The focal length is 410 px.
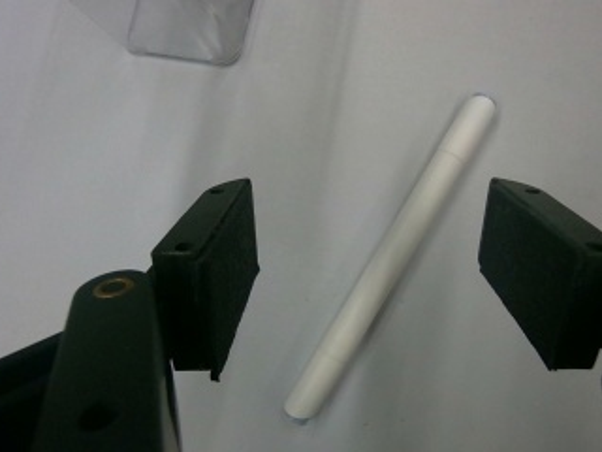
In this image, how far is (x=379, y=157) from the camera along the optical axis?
17.4 centimetres

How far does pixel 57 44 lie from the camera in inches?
8.46

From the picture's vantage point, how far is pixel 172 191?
193 mm

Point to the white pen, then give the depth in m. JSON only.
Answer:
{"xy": [394, 255], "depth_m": 0.164}

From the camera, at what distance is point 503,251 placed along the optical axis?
0.096 meters

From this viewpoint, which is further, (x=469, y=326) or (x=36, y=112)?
(x=36, y=112)

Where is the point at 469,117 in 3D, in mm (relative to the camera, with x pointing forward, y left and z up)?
(157, -67, 43)

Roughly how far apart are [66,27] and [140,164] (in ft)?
0.275

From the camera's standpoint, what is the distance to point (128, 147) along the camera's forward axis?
20.0 centimetres

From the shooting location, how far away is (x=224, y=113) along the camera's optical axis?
191 millimetres

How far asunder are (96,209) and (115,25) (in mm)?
82

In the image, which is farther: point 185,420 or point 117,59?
point 117,59

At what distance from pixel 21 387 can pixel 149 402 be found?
0.100 ft

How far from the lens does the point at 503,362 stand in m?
0.153

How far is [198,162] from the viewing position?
0.192m

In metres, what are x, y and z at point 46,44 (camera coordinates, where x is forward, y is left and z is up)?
(0.216, 0.127, 0.091)

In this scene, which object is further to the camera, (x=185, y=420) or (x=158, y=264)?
(x=185, y=420)

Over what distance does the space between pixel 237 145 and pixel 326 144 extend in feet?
0.133
